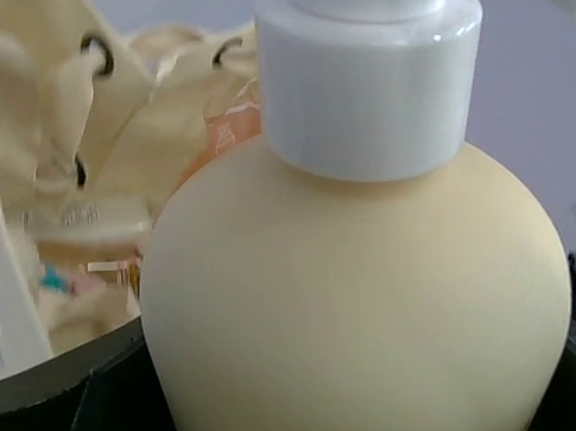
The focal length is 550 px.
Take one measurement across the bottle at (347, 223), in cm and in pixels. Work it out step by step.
Physical size: about 6.5 cm
Endpoints: (177, 194), (566, 262)
Apparent size = sqrt((566 - 177)^2 + (262 - 194)^2) = 395 px
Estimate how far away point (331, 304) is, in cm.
7.2
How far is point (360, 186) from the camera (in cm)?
7.5
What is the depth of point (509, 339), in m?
0.078
